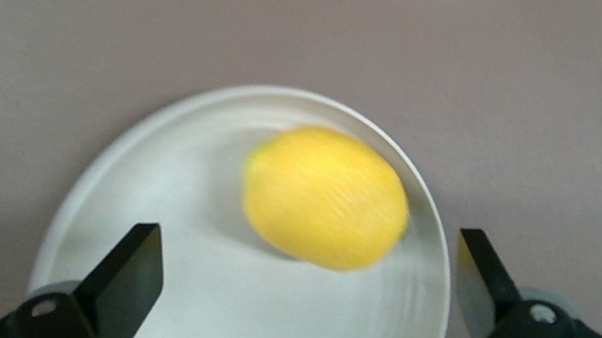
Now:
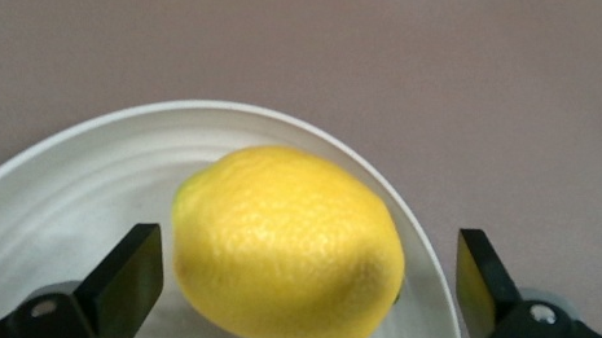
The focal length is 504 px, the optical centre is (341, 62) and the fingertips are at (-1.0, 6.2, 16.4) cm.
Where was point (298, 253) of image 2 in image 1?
[330, 208]
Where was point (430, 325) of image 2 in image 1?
[427, 257]
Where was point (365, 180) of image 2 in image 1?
[388, 149]
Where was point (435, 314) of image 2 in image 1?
[432, 249]
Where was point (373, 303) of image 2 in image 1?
[383, 244]
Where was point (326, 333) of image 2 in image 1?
[348, 259]
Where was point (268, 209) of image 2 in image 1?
[310, 177]
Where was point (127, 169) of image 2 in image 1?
[213, 133]
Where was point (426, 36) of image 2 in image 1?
[453, 25]
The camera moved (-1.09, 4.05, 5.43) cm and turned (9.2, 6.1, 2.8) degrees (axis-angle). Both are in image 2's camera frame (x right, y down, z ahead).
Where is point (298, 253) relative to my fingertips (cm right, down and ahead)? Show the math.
Same point in image 1: (330, 208)
Lens distortion: small
With the camera's turn undone = (330, 208) rotated by (-9.2, -6.1, -2.8) degrees = (283, 304)
Disparity in y = 304 - 253 = 51 px
Pixels from centre = 304 - 62 = 242 px
Depth = (focal length * move down - pixels from centre * move ahead) / disparity = (504 * 4.05 - 242 * 5.43) / 51 = (2041.2 - 1314.06) / 51 = 727.14 / 51 = 14.3 cm
Right of the camera = (x - centre x) * depth / focal length = (298 - 341) * 14.3 / 504 = -1.2 cm
Down from the camera = (y - centre y) * depth / focal length = (253 - 62) * 14.3 / 504 = 5.4 cm
From the fingertips = (right, down, depth) - fingertips = (-1.2, 5.4, 14.3) - (-1.0, 6.2, 16.4) = (-0.2, -0.8, -2.1) cm
Between the fingers? yes
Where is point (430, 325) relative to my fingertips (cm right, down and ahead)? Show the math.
Same point in image 1: (427, 257)
Lens distortion: small
With the camera's turn undone = (427, 257) rotated by (-9.2, -6.1, -2.8) degrees = (389, 350)
Disparity in x = 389 - 430 = -41 px
Pixels from centre = 389 - 341 = 48 px
Depth = (focal length * move right - pixels from centre * move ahead) / disparity = (504 * (-1.09) - 48 * 5.43) / (-41) = (-549.36 - 260.64) / (-41) = -810 / (-41) = 19.8 cm
Right of the camera = (x - centre x) * depth / focal length = (430 - 341) * 19.8 / 504 = 3.5 cm
Down from the camera = (y - centre y) * depth / focal length = (325 - 62) * 19.8 / 504 = 10.3 cm
From the fingertips = (right, down, depth) - fingertips = (3.5, 10.3, 19.8) - (-1.0, 6.2, 16.4) = (4.5, 4.1, 3.4) cm
Between the fingers? no
